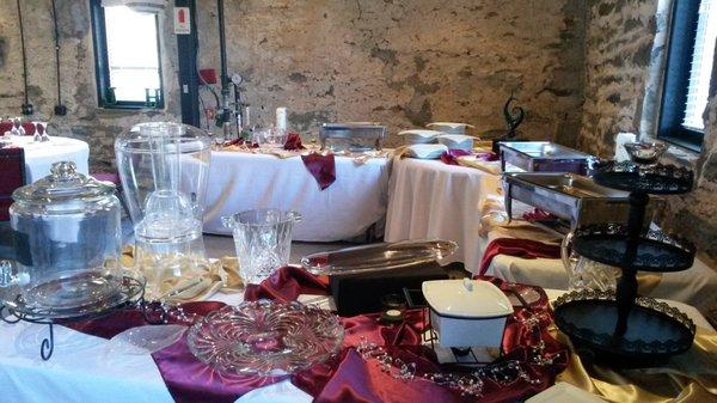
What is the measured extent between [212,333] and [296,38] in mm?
3322

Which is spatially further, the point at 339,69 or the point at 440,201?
the point at 339,69

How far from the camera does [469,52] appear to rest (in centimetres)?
371

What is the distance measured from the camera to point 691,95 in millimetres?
1964

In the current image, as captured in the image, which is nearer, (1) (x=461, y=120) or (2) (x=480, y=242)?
(2) (x=480, y=242)

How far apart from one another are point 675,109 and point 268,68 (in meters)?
2.80

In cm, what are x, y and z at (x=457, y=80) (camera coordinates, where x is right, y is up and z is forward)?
(74, 91, 377)

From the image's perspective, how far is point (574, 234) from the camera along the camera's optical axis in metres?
0.93

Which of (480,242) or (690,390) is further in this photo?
(480,242)

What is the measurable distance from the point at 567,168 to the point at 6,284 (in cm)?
168

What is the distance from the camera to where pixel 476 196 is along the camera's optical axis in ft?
7.73

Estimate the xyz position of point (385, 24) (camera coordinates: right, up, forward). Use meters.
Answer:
(0.20, 1.31, 3.73)

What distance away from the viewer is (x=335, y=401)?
67 cm

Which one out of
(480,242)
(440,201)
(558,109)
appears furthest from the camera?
(558,109)

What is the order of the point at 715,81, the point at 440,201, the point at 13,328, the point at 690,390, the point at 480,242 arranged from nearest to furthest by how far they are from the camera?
the point at 690,390 → the point at 13,328 → the point at 715,81 → the point at 480,242 → the point at 440,201

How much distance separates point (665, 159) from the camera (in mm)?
1765

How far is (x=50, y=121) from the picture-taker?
4219 mm

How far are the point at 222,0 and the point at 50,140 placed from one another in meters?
1.60

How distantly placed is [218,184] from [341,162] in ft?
2.51

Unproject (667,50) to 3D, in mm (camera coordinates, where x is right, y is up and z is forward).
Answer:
(1265, 616, 2055)

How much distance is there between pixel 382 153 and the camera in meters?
3.09

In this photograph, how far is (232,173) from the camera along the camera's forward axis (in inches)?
118

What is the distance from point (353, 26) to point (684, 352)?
3.40 m
